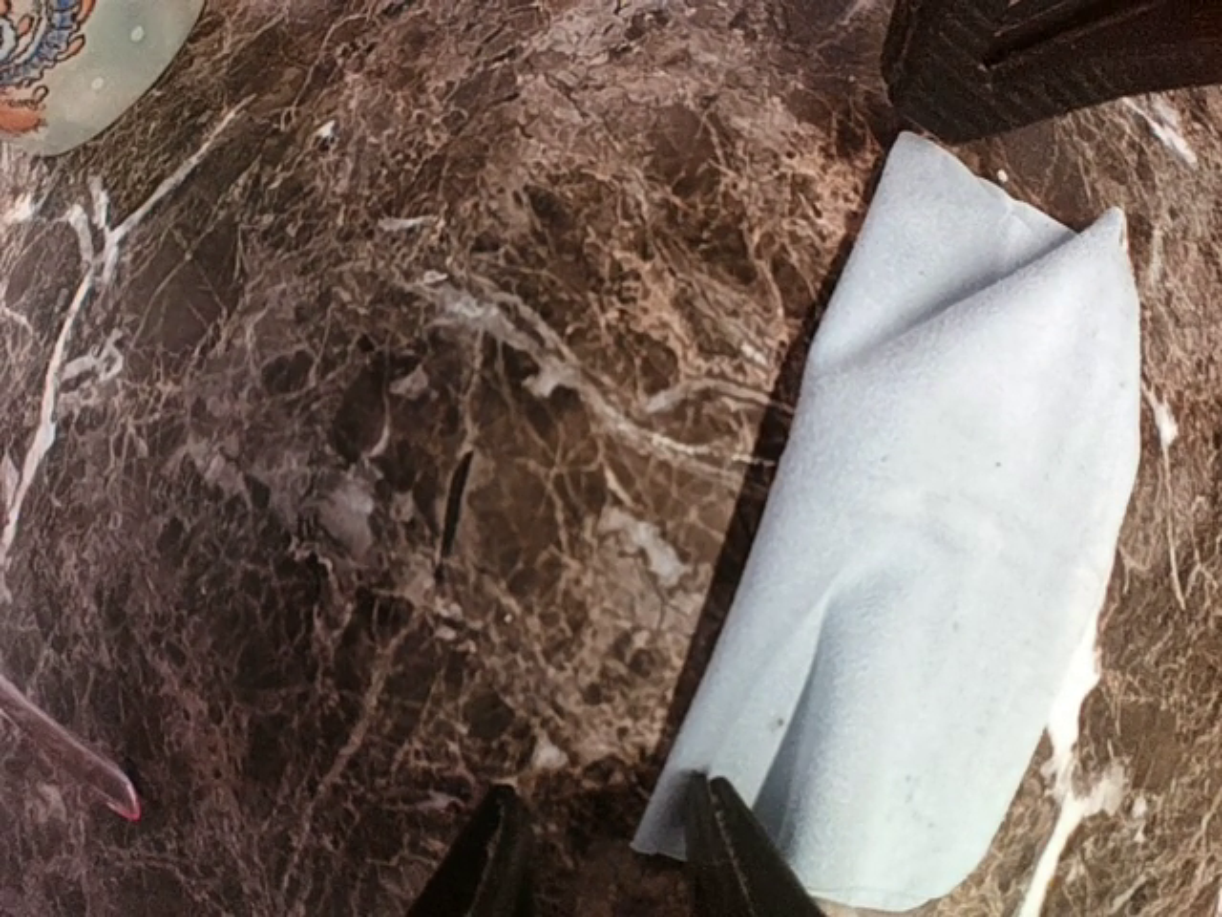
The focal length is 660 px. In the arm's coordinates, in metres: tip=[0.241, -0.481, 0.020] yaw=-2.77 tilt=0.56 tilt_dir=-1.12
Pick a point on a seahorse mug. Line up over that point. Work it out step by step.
Seahorse mug: at (86, 77)
Spot straight below the gripper: (611, 798)
Gap right in the image ≈ -0.118 m
Gap up in the image ≈ 0.146 m
Image right, in the arm's axes = (cos(yaw), sin(yaw)) = (cos(-2.77), sin(-2.77)) = (-0.932, -0.363)
Image up, in the arm's axes = (-sin(yaw), cos(yaw)) = (0.363, -0.932)
Move = gap right × image right + gap up × image up = -0.118 × (-0.932, -0.363) + 0.146 × (0.363, -0.932) = (0.163, -0.093) m
Goal = tip + move = (0.241, -0.481) + (0.163, -0.093) = (0.404, -0.574) m
Length of the move = √(0.163² + (-0.093)²) = 0.188 m
Lined up already (within 0.02 m)? 0.188 ≥ 0.02, so no
